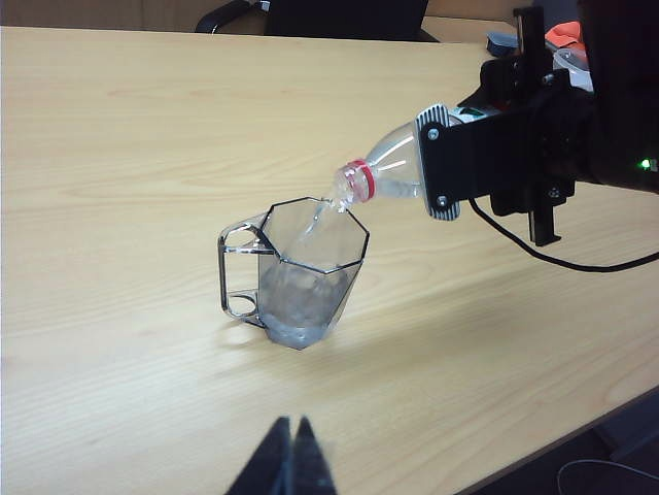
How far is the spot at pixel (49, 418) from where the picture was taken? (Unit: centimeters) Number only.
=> 30.7
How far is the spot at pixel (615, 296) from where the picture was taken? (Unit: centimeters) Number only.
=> 52.3
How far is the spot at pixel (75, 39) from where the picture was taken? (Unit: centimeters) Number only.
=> 70.0
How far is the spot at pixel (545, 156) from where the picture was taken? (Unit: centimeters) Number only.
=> 32.1
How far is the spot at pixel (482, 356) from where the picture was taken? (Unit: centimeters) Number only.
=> 42.1
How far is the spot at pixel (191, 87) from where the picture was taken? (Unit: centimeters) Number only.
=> 66.7
